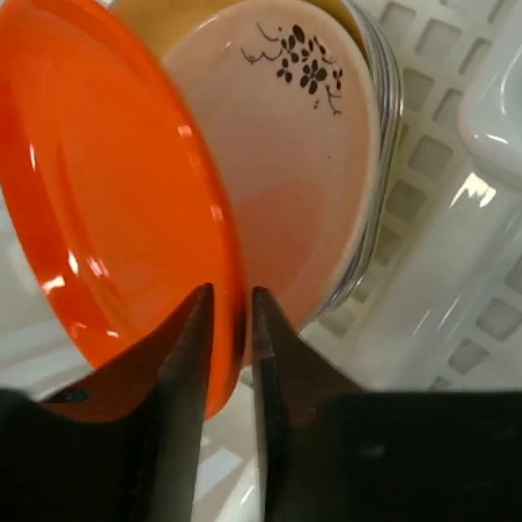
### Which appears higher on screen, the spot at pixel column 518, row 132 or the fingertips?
The spot at pixel column 518, row 132.

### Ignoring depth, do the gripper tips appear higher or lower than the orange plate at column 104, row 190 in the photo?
Lower.

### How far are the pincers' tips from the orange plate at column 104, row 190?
8.3 cm.

